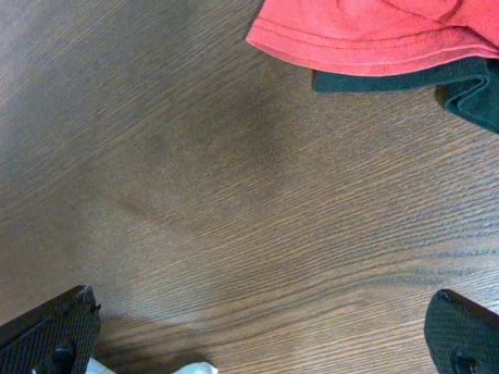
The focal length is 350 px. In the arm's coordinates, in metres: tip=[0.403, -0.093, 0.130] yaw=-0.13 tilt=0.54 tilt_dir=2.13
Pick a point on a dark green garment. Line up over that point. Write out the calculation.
Dark green garment: pixel (494, 97)
Spot straight below the gripper: (341, 228)
Offset right in the picture ≈ 0.082 m
Offset up in the picture ≈ 0.075 m
Picture right, in the arm's axes = (cos(yaw), sin(yaw)) = (cos(-0.13), sin(-0.13)) = (0.992, -0.130)
Picture up, in the arm's axes = (-sin(yaw), cos(yaw)) = (0.130, 0.992)
Move = offset right × picture right + offset up × picture up = 0.082 × (0.992, -0.130) + 0.075 × (0.130, 0.992) = (0.091, 0.064) m
Target = tip + move = (0.403, -0.093) + (0.091, 0.064) = (0.494, -0.029) m
Length of the move = √(0.091² + 0.064²) = 0.111 m
Lined up before moving (within 0.02 m)? 0.111 ≥ 0.02, so no
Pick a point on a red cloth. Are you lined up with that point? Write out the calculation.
Red cloth: pixel (377, 29)
Spot straight below the gripper: (341, 228)
Offset right in the picture ≈ 0.022 m
Offset up in the picture ≈ 0.119 m
Picture right, in the arm's axes = (cos(yaw), sin(yaw)) = (cos(-0.13), sin(-0.13)) = (0.992, -0.130)
Picture up, in the arm's axes = (-sin(yaw), cos(yaw)) = (0.130, 0.992)
Move = offset right × picture right + offset up × picture up = 0.022 × (0.992, -0.130) + 0.119 × (0.130, 0.992) = (0.037, 0.115) m
Target = tip + move = (0.403, -0.093) + (0.037, 0.115) = (0.440, 0.022) m
Length of the move = √(0.037² + 0.115²) = 0.121 m
Lined up (within 0.02 m)? 0.121 ≥ 0.02, so no
